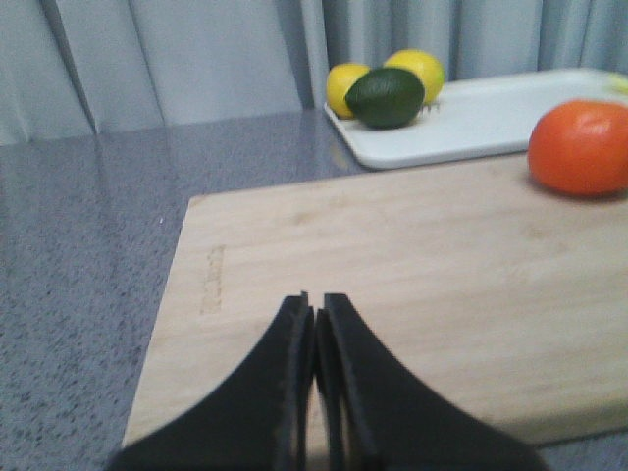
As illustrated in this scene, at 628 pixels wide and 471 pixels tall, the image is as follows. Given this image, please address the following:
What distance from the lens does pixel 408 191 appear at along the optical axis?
1.140 ft

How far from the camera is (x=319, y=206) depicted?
1.104 ft

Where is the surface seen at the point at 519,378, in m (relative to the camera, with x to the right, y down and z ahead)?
(0.076, 0.061, 0.181)

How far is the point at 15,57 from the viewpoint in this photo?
23.03 inches

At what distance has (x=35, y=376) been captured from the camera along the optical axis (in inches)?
8.94

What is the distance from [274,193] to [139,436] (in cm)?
21.7

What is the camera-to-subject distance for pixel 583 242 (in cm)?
26.6

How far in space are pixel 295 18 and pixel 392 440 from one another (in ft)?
2.142

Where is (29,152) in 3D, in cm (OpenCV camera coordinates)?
(-34.8, -7.5, 59.2)

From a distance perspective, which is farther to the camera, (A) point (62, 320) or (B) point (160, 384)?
(A) point (62, 320)

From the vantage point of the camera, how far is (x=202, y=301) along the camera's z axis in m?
0.242

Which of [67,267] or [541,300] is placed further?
[67,267]

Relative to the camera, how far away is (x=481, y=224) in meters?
0.294

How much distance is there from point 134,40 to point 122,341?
0.473 meters

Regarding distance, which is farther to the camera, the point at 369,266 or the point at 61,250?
the point at 61,250

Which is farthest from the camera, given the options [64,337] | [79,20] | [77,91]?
[77,91]

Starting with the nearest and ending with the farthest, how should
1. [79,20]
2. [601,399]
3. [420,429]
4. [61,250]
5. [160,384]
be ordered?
[420,429]
[601,399]
[160,384]
[61,250]
[79,20]

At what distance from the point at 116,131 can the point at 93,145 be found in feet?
0.188

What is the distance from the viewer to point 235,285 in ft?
0.828

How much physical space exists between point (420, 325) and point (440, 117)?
40.3cm

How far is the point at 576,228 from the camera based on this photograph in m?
0.282

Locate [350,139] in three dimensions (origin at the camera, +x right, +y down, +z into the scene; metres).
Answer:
(0.036, -0.073, 0.476)

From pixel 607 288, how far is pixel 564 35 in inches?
23.64
